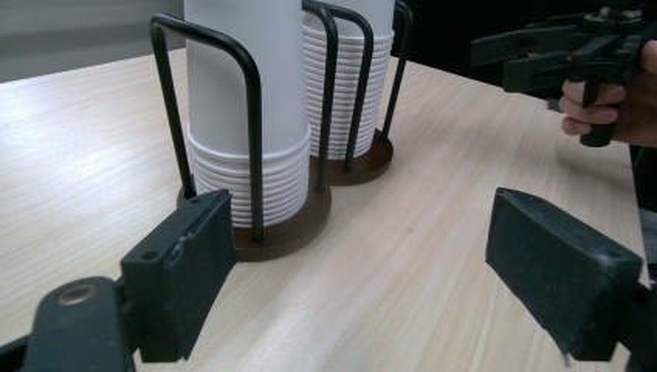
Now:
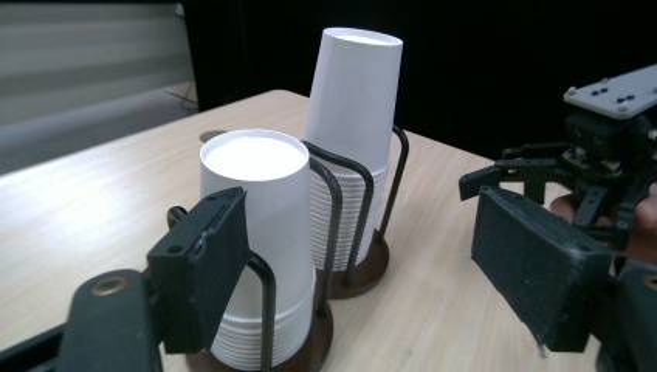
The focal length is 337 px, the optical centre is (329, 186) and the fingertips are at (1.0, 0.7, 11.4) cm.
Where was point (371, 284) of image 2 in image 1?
[373, 172]
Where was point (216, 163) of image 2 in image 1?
out of view
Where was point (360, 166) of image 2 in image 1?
[361, 18]
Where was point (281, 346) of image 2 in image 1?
[273, 200]
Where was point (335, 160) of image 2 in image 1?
[333, 9]
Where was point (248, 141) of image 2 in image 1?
out of view
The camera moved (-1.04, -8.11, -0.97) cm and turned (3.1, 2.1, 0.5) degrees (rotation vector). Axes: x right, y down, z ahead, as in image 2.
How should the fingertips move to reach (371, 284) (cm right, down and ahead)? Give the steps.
Match in image 1: (373, 172)
Lens distortion: small
With the camera's turn undone = (373, 172) rotated by (-3.1, -2.1, -0.5) degrees = (360, 190)
Shift in y = 190 - 284 = -94 px
Pixels from centre = 190 - 186 = 4 px
Depth = (focal length * move down - pixels from centre * move ahead) / shift = (337 * (-8.11) - 4 * (-0.97)) / (-94) = (-2733.07 - (-3.88)) / (-94) = -2729.19 / (-94) = 29.0 cm
Right of the camera = (x - centre x) * depth / focal length = (371 - 329) * 29.0 / 337 = 3.6 cm
Down from the camera = (y - centre y) * depth / focal length = (284 - 186) * 29.0 / 337 = 8.4 cm
Offset = (right, down, depth) - fingertips = (3.6, 8.4, 29.0) - (1.0, 0.7, 11.4) = (2.6, 7.7, 17.6) cm
Between the fingers? no
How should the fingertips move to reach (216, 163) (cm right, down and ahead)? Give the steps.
Match in image 1: out of view, so can't triangulate
Depth ≈ 15.9 cm
Right of the camera = (x - centre x) * depth / focal length = (216 - 329) * 15.9 / 337 = -5.3 cm
Down from the camera = (y - centre y) * depth / focal length = (163 - 186) * 15.9 / 337 = -1.1 cm
Offset = (right, down, depth) - fingertips = (-5.3, -1.1, 15.9) - (1.0, 0.7, 11.4) = (-6.3, -1.8, 4.5) cm
Between the fingers? no
